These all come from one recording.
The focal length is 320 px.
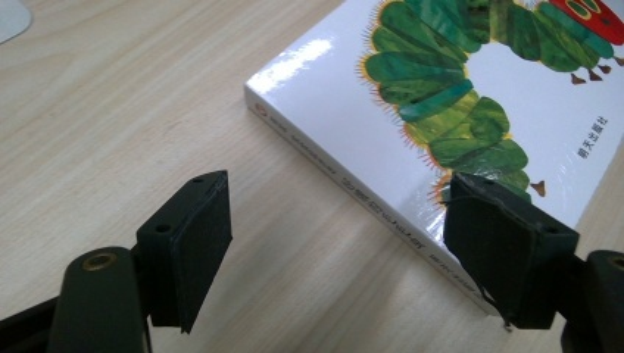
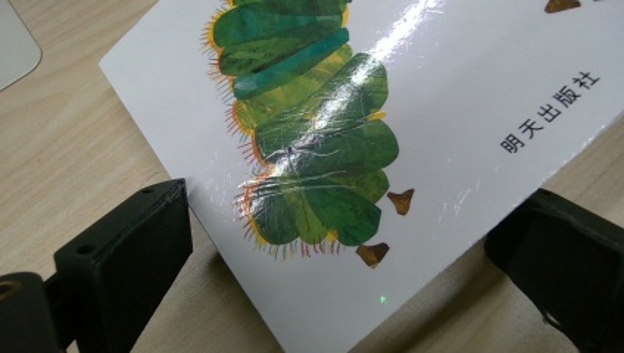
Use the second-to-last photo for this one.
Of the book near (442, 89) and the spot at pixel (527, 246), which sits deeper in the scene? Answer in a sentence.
Comparing the spot at pixel (527, 246) and the book near (442, 89), the more distant object is the book near (442, 89).
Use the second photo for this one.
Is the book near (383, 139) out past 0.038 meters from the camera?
yes
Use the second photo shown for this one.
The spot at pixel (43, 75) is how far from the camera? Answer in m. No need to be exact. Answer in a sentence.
Relative to the camera, the spot at pixel (43, 75) sits at a depth of 0.14 meters.
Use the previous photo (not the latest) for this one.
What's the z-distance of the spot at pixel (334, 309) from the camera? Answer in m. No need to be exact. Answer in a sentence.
Measured from the camera, the spot at pixel (334, 309) is 0.11 meters away.
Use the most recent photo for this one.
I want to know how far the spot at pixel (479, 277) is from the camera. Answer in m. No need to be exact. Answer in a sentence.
The camera is separated from the spot at pixel (479, 277) by 0.10 meters.
